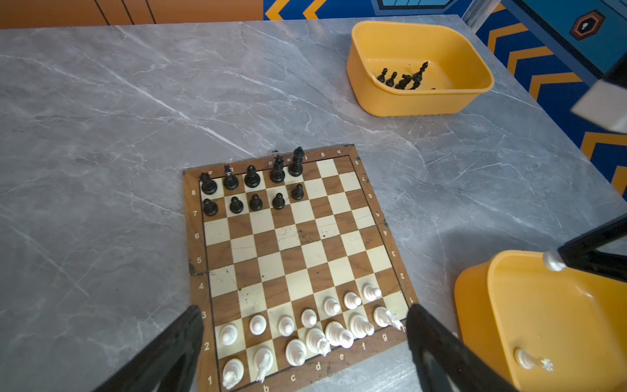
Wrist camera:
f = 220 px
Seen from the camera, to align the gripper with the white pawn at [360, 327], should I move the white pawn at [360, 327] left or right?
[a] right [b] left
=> b
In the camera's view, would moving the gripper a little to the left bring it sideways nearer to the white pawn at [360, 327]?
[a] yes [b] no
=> b
